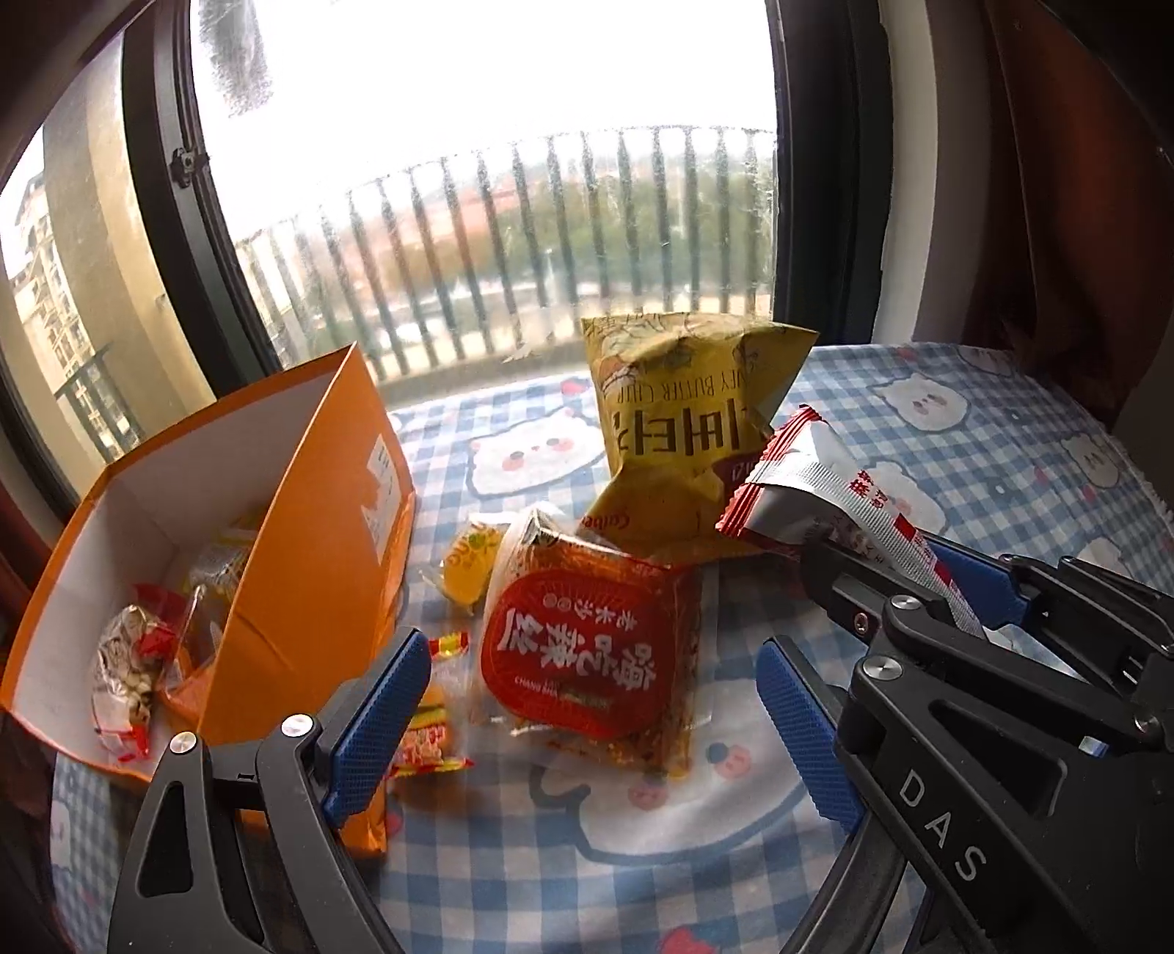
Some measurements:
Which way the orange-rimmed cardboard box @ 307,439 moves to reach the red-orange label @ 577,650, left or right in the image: right.
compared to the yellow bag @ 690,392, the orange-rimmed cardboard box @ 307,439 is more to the left in this shot.
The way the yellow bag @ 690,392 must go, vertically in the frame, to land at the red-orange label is down.
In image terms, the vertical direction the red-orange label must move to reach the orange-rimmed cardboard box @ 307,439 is up.
